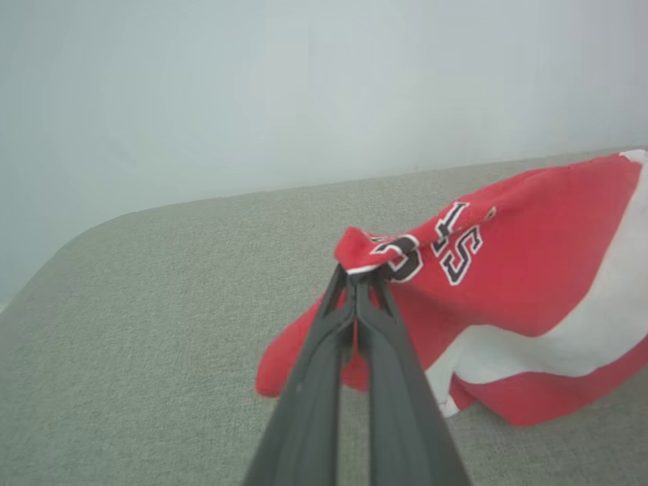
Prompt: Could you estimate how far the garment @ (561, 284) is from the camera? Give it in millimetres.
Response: About 123 mm.

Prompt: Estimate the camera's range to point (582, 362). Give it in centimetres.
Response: About 13.1 cm.

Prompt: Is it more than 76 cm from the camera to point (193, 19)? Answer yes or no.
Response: No.

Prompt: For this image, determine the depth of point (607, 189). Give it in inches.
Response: About 5.6 in.

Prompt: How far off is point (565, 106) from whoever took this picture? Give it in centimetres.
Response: About 49.6 cm.

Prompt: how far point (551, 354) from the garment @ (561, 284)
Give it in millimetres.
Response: About 33 mm.

